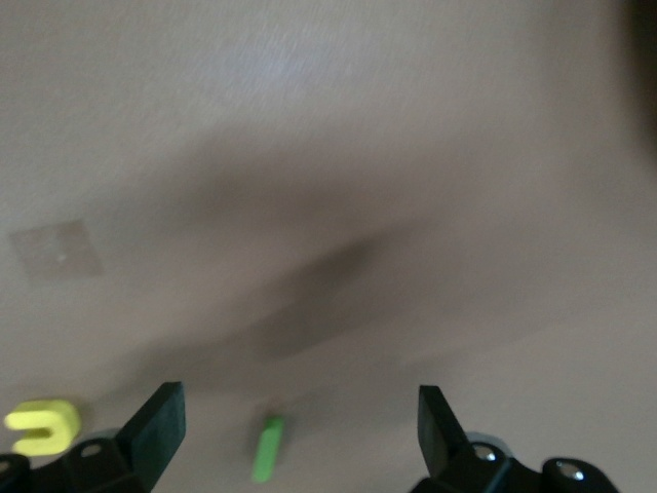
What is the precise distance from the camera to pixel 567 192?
162 millimetres

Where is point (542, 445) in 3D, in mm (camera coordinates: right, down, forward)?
(108, 100, 200)

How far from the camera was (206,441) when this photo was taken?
0.19 m

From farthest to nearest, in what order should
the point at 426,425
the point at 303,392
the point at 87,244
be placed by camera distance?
the point at 303,392 → the point at 87,244 → the point at 426,425

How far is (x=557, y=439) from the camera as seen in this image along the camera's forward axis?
0.20 metres

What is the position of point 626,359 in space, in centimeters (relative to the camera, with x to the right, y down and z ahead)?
(14.1, 5.3, 18.8)

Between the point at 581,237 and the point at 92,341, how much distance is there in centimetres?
21.3

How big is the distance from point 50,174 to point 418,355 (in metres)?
0.17

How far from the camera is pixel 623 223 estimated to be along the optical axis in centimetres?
16.7

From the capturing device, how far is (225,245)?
0.16 meters

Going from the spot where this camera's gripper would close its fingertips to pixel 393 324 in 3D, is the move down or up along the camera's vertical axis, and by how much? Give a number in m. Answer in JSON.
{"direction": "up", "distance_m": 0.026}

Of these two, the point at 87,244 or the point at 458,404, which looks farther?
the point at 458,404

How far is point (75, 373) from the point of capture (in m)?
0.17

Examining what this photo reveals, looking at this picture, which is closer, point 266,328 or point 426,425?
point 426,425

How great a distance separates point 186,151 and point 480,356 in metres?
0.15

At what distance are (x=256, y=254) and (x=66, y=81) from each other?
91mm

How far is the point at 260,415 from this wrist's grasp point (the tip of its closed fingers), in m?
0.04

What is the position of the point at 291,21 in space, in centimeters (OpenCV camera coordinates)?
(-1.4, -7.9, 13.8)

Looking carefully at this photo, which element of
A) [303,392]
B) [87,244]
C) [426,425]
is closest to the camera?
[426,425]

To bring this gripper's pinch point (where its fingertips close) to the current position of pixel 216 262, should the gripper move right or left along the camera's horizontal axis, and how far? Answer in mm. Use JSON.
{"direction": "left", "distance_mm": 36}

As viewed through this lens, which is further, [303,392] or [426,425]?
[303,392]

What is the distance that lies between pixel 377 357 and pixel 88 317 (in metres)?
0.12

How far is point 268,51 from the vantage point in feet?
0.46

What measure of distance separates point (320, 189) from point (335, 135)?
0.84 inches

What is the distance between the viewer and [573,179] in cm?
16.0

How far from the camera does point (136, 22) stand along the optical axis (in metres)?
0.14

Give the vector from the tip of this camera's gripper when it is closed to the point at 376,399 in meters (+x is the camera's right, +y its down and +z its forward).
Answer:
(0.032, 0.011, 0.022)
